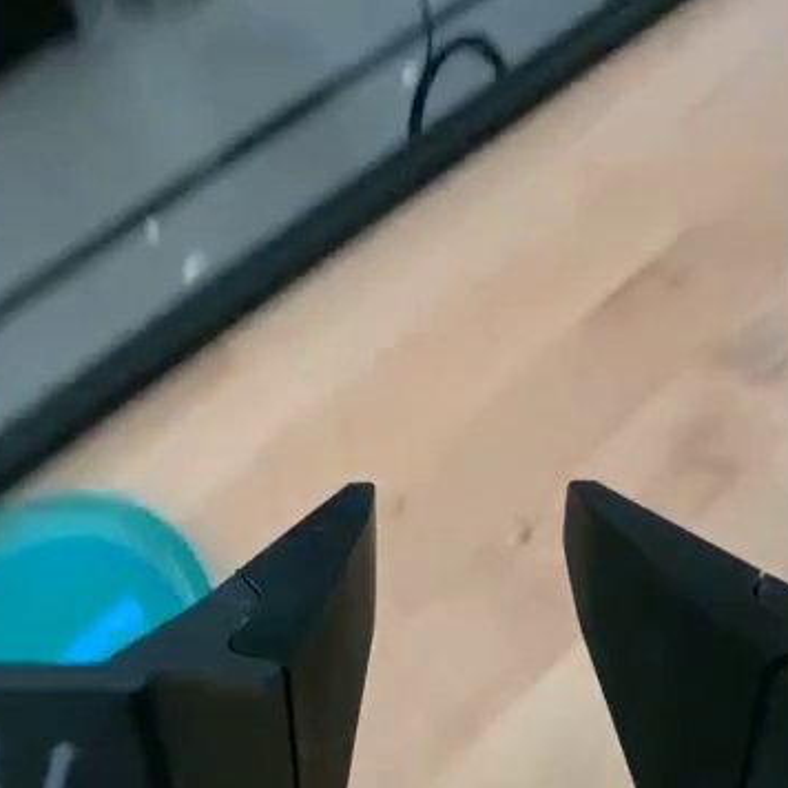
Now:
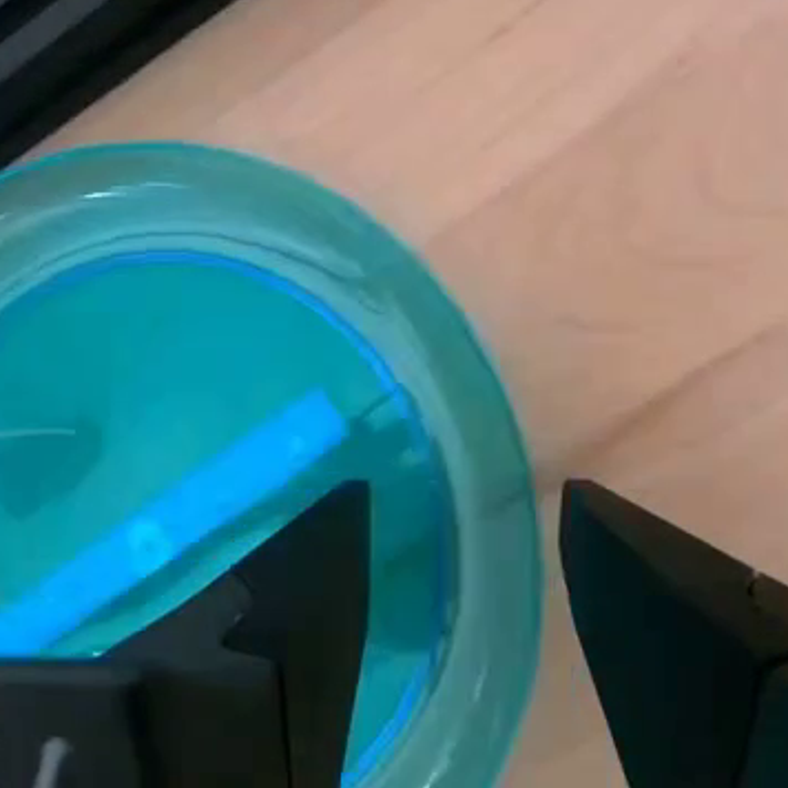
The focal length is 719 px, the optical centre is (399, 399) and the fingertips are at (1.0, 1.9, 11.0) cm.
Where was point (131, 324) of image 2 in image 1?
[23, 580]
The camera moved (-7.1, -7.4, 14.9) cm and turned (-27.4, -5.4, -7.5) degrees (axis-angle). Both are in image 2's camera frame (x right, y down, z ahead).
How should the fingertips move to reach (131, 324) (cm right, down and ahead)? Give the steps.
Match in image 1: (23, 580)
Lens distortion: small
With the camera's turn undone = (23, 580) rotated by (27.4, 5.4, 7.5) degrees = (105, 184)
Shift in y = 184 − 324 = -140 px
Pixels from centre = 184 − 399 = -215 px
Depth = (focal length × move down − pixels from centre × move ahead) ÷ shift = (719 × (-7.4) − (-215) × 14.9) ÷ (-140) = (-5320.6 − (-3203.5)) ÷ (-140) = -2117.1 ÷ (-140) = 15.1 cm
Right of the camera = (x − centre x) × depth ÷ focal length = (131 − 399) × 15.1 ÷ 719 = -5.6 cm
Down from the camera = (y − centre y) × depth ÷ focal length = (324 − 399) × 15.1 ÷ 719 = -1.6 cm
From the fingertips = (right, down, depth) − fingertips = (-5.6, -1.6, 15.1) − (1.0, 1.9, 11.0) = (-6.6, -3.5, 4.1) cm
Between the fingers? no
